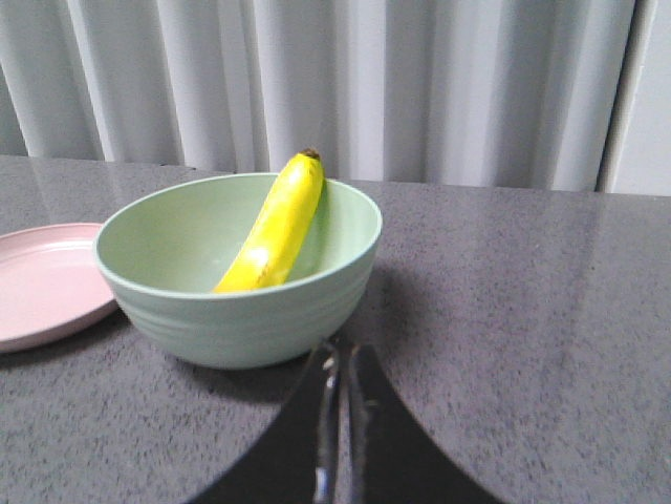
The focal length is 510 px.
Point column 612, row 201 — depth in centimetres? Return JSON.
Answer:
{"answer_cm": 60.5}
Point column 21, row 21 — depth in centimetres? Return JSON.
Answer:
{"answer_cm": 73.2}
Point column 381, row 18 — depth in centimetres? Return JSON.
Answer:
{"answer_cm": 60.0}
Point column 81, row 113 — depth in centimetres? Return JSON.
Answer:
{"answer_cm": 78.4}
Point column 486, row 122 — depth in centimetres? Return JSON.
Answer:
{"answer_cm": 62.9}
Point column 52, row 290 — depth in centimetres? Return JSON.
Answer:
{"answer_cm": 45.3}
